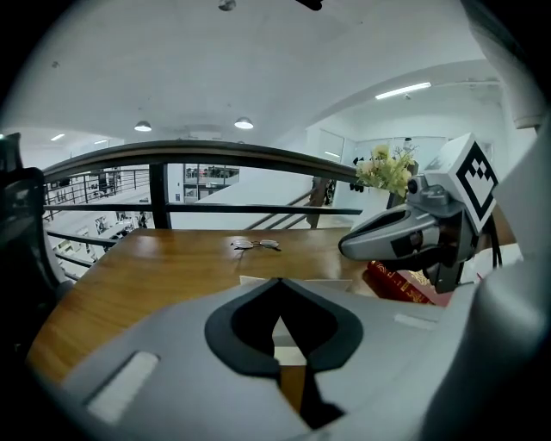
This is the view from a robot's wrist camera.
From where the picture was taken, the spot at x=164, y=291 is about fifteen centimetres away.
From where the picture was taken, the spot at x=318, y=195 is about two hundred eleven centimetres away.
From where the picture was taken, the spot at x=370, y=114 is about two hundred twenty-five centimetres away.
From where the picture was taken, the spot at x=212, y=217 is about one hundred seventy-five centimetres away.
